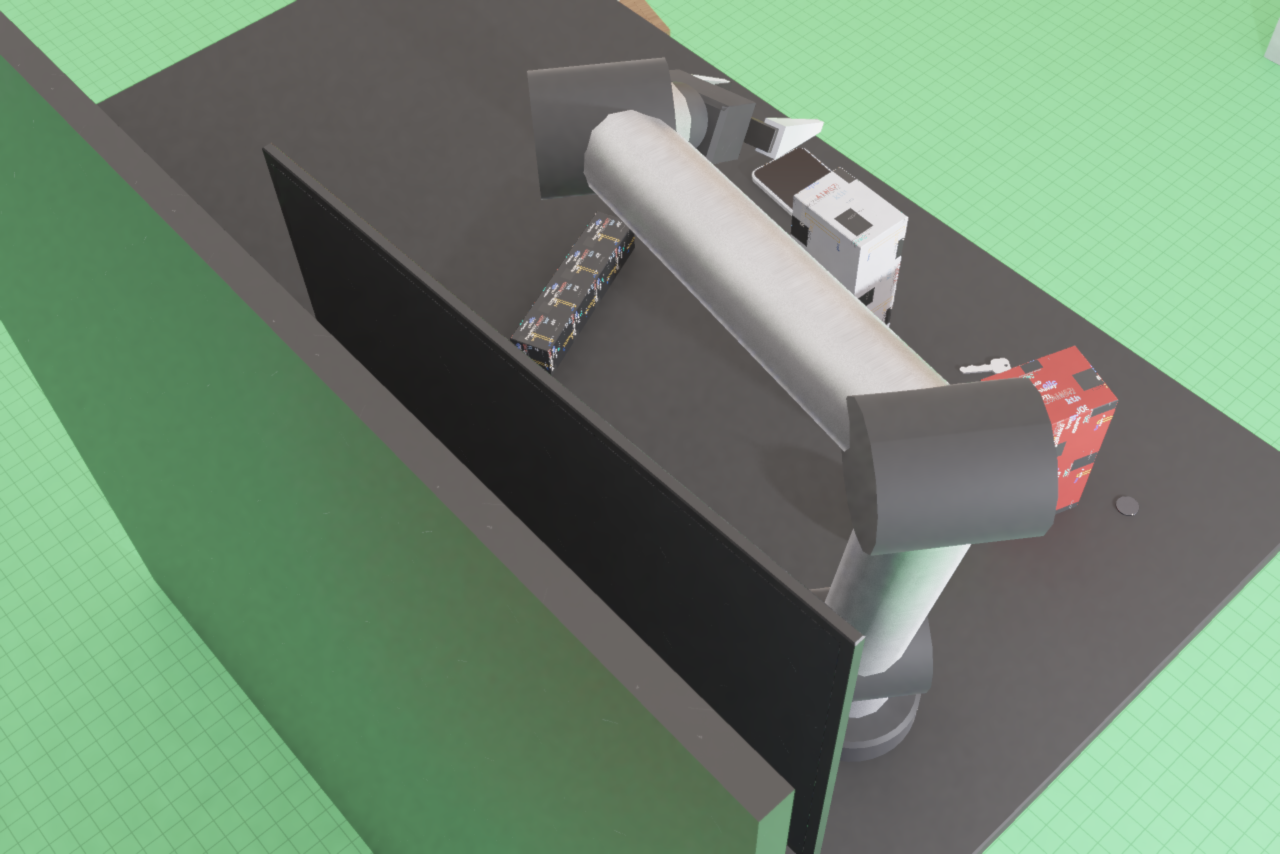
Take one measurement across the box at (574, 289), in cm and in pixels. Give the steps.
True size ≈ 5.5 cm
Endpoints: (553, 275), (597, 304)
Size in pixels = √((597 − 553)² + (304 − 275)²) = 53 px
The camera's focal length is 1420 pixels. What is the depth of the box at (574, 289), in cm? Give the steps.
Distance = focal length × true size / size in pixels = 1420 × 5.5 / 53 = 147.4 cm
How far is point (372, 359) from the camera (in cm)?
106.0
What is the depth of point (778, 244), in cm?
89.9
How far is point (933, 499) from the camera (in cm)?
77.3
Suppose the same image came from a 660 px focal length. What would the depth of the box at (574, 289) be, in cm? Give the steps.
Distance = focal length × true size / size in pixels = 660 × 5.5 / 53 = 68.5 cm
